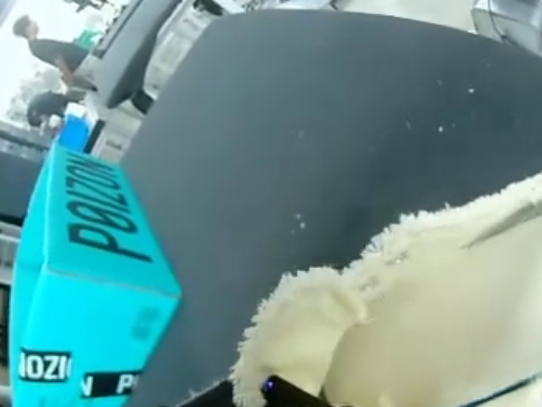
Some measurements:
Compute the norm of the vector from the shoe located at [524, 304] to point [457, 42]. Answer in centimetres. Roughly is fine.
~21 centimeters
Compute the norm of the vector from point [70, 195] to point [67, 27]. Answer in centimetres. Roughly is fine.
~404 centimeters
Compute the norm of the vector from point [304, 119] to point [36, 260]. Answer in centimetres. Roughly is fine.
~62 centimeters
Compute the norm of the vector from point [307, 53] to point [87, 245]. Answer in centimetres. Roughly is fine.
~31 centimeters
